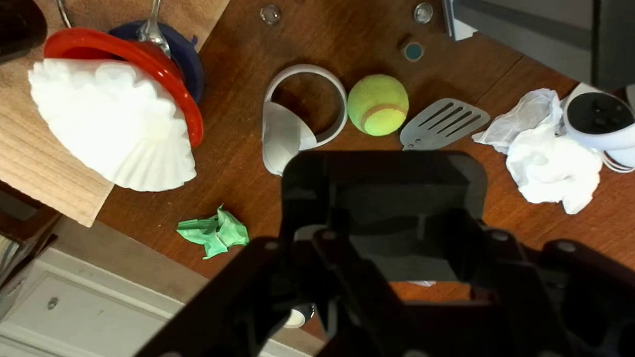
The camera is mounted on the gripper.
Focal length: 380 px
Give me the depth of point (15, 197).
1. 27.4 centimeters 2. 129.5 centimeters 3. 12.6 centimeters 4. 59.6 centimeters
2.
How far apart are point (426, 134) and the tennis ball seen at (378, 104) in real space, point to point?
1. 5.8 centimeters 2. 9.9 centimeters 3. 3.3 centimeters 4. 17.1 centimeters
2.
As seen in the photo, which lies farther from the camera: the crumpled tissue seen at (550, 166) or the white controller seen at (280, 136)?
1. the white controller 2. the crumpled tissue
2.
Is it the case that point (426, 134) is closer to the camera than the tennis ball seen at (378, 104)?
1. Yes 2. No
2.
distance from the white controller seen at (280, 136) to the slotted spatula seen at (444, 125)?
1. 9.9 centimeters 2. 5.3 centimeters 3. 18.7 centimeters 4. 35.1 centimeters
3.
Of the slotted spatula seen at (444, 125) and point (107, 275), which one is farther from the camera?
1. the slotted spatula seen at (444, 125) 2. point (107, 275)
2.
Can you tell how far point (248, 123) is from the camera?
1. 21.5 centimeters 2. 45.2 centimeters 3. 14.8 centimeters 4. 31.2 centimeters
2.
